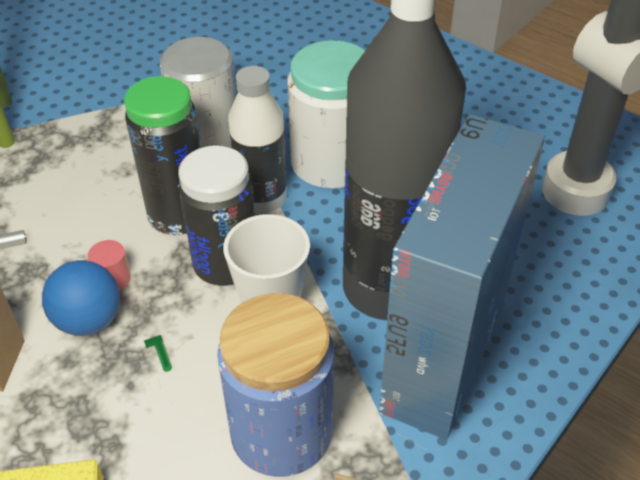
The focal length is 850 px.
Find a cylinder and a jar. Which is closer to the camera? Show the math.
Cylinder: pixel (112, 260), depth ≈ 77.0 cm
Jar: pixel (277, 383), depth ≈ 56.7 cm
Comparison: 56.7 < 77.0
Closer: jar
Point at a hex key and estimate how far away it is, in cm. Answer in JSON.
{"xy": [160, 351], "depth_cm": 73.7}
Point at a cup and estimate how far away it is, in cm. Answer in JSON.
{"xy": [267, 256], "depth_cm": 76.6}
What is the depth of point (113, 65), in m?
1.031
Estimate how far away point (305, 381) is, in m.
0.577
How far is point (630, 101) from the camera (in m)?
2.174
